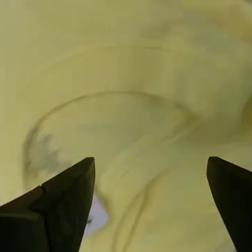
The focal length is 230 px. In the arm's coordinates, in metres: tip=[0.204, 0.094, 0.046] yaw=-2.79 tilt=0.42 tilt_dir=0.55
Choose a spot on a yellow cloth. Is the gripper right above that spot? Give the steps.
Yellow cloth: pixel (134, 105)
Spot straight below the gripper: (165, 141)
Error right in the image ≈ -0.018 m
Error up in the image ≈ 0.020 m
Image right, in the arm's axes = (cos(yaw), sin(yaw)) = (cos(-2.79), sin(-2.79)) = (-0.939, -0.344)
Image up, in the arm's axes = (-sin(yaw), cos(yaw)) = (0.344, -0.939)
Move = error right · image right + error up · image up = -0.018 · (-0.939, -0.344) + 0.020 · (0.344, -0.939) = (0.024, -0.013) m
Target = tip + move = (0.204, 0.094) + (0.024, -0.013) = (0.228, 0.081) m
Distance to move = √(0.024² + (-0.013)²) = 0.027 m
Lined up (within 0.02 m)? 0.027 ≥ 0.02, so no
